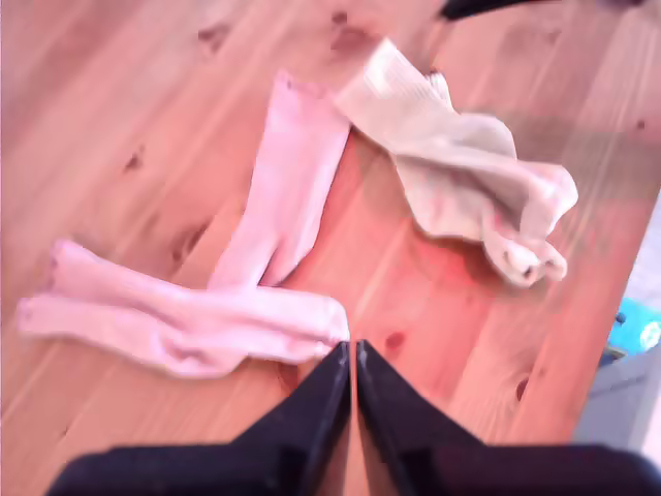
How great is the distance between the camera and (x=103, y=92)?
426mm

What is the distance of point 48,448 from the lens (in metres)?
0.33

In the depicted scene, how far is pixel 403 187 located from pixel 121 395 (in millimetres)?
271

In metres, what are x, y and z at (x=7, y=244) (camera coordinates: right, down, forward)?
(-0.267, -0.008, 0.379)

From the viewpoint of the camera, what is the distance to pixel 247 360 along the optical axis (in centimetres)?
34.9

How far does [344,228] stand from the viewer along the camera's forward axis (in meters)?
0.38

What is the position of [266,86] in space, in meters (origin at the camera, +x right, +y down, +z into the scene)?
(-0.065, -0.153, 0.429)

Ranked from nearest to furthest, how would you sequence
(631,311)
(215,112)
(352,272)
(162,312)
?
(162,312) → (352,272) → (215,112) → (631,311)

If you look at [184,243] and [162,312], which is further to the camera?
[184,243]

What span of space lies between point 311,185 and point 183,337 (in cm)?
15.7

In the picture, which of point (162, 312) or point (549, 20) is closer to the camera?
point (162, 312)

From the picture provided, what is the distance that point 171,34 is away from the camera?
17.58 inches

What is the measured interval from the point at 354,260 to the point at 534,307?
14.4 centimetres

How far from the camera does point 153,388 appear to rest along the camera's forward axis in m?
0.34

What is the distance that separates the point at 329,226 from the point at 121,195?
6.97 inches

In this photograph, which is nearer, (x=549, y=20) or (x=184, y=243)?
(x=184, y=243)

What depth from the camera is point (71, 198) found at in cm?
39.2

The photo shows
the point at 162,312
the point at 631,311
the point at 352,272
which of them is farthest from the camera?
the point at 631,311

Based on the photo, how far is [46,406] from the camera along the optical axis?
0.34 metres

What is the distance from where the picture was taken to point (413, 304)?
1.194 feet

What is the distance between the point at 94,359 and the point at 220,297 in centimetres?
11.1

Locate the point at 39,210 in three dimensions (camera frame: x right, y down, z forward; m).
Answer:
(-0.247, -0.036, 0.389)

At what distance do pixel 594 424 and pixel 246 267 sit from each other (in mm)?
278
